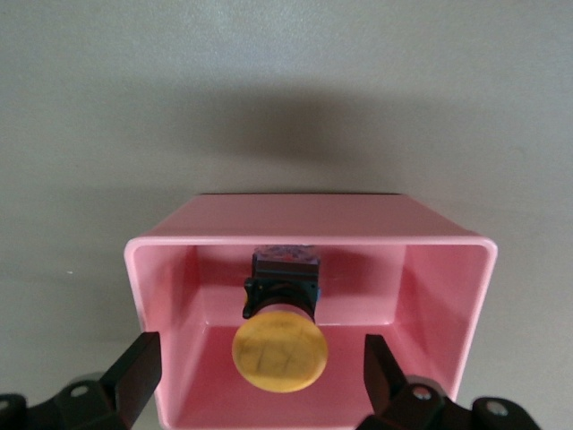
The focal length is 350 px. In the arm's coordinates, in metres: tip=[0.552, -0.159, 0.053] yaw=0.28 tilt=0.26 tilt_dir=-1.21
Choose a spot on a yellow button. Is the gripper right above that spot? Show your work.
Yellow button: at (279, 348)
Where the gripper would land: (265, 342)
Gap right in the image ≈ 0.006 m
Gap up in the image ≈ 0.020 m
Image right, in the arm's axes = (cos(yaw), sin(yaw)) = (cos(0.28), sin(0.28)) = (0.961, 0.276)
Image up, in the arm's axes = (-sin(yaw), cos(yaw)) = (-0.276, 0.961)
Move = gap right * image right + gap up * image up = 0.006 * (0.961, 0.276) + 0.020 * (-0.276, 0.961) = (0.000, 0.021) m
Goal = tip + move = (0.552, -0.159) + (0.000, 0.021) = (0.552, -0.138) m
Length of the move = sqrt(0.000^2 + 0.021^2) = 0.021 m
Lined up (within 0.02 m)? 0.021 >= 0.02, so no
